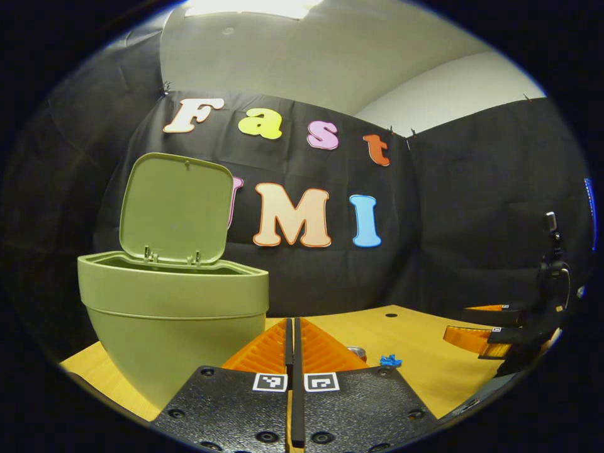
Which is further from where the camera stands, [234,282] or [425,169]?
[425,169]

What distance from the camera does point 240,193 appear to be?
0.754 meters

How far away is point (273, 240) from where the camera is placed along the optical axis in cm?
76.7

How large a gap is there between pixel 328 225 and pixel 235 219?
393 millimetres

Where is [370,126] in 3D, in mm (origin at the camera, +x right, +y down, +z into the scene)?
(455, -744, 1092)

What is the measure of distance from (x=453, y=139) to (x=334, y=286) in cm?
108.6

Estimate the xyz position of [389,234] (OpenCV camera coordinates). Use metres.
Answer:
(0.444, 0.048, 0.942)

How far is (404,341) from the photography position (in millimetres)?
424

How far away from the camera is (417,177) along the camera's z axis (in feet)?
3.312

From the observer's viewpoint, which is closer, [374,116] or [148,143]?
[148,143]

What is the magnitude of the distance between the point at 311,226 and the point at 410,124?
1.171 m

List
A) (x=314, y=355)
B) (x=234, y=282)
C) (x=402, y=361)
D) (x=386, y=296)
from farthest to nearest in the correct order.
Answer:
1. (x=386, y=296)
2. (x=402, y=361)
3. (x=234, y=282)
4. (x=314, y=355)

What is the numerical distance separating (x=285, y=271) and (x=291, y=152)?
0.603 m

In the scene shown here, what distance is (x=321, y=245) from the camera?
2.725ft

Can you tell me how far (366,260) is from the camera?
885 mm

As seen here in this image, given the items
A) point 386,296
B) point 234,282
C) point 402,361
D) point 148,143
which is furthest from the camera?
point 386,296

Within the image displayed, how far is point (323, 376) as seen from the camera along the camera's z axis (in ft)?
0.206

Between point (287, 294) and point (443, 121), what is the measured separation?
137.6 cm

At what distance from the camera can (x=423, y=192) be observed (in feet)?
3.135

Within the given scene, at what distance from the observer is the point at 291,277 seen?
76.7 cm

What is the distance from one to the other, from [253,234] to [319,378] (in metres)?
0.713

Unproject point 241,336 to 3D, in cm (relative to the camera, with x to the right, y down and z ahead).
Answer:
(-5.4, 11.4, 14.9)

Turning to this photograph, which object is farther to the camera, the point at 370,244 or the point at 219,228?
the point at 370,244
